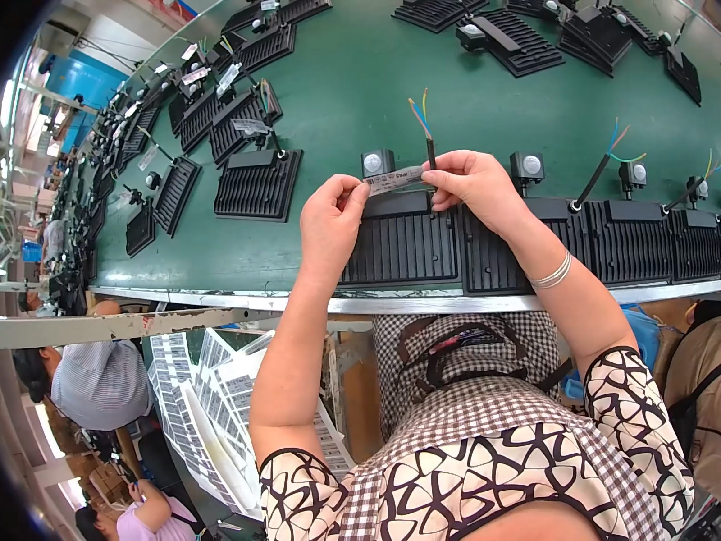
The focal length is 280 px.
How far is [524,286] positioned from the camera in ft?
1.009

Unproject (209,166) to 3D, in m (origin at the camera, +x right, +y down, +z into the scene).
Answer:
(-0.352, -0.234, 0.536)

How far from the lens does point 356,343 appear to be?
0.620 m

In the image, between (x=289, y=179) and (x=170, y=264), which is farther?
(x=170, y=264)

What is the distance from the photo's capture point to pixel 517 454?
166mm

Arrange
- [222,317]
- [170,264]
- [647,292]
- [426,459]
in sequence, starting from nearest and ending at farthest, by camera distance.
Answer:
[426,459]
[647,292]
[222,317]
[170,264]

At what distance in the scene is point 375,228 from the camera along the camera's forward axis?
1.212 feet

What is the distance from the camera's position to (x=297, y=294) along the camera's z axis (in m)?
0.294

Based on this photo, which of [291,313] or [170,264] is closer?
[291,313]

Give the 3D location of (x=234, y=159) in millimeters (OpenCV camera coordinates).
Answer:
(-251, -214, 471)

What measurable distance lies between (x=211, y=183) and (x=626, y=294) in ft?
2.596

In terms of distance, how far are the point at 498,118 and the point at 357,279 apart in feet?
1.068

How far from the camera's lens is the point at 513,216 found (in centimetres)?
23.3

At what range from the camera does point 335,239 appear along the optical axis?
0.281 meters

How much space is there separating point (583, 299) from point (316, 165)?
1.402 feet

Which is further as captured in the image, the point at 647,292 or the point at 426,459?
the point at 647,292

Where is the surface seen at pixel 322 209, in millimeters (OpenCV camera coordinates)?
(-39, -62, 280)

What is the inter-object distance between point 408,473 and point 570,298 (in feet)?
0.767

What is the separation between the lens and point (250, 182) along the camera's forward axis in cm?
45.2

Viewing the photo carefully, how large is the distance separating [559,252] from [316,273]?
25.6cm

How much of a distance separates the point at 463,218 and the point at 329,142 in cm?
25.8

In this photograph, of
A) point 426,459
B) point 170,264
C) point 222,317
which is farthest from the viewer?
point 170,264

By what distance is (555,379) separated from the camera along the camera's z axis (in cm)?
38.1
